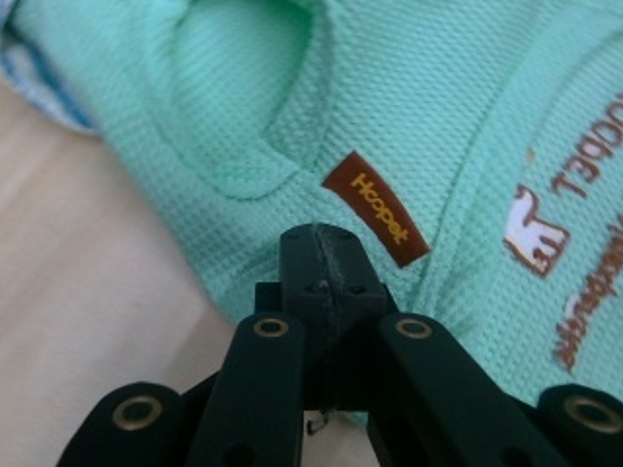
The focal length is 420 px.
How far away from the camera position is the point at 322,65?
0.106 metres

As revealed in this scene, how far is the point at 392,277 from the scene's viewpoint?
9.7 cm

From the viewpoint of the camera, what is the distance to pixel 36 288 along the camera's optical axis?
0.111 meters

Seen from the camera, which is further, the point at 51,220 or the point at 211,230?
the point at 51,220

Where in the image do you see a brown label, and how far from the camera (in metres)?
(374,207), 0.098 metres

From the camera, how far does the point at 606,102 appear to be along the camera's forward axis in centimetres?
11.8

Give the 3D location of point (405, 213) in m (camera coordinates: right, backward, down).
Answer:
(0.021, -0.098, -0.005)

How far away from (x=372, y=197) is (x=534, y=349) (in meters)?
0.048

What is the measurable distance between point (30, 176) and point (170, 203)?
58 mm

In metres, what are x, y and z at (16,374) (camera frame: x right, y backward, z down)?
(-0.078, -0.105, 0.037)

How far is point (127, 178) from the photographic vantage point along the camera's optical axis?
122mm

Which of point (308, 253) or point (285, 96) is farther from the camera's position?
point (285, 96)

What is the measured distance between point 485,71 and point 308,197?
0.192ft

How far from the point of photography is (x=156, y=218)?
0.384 feet

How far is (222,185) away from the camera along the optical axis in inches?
3.87

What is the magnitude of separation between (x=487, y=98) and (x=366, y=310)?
0.224 feet

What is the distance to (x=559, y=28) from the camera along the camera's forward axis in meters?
0.125

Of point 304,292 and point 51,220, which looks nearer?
point 304,292
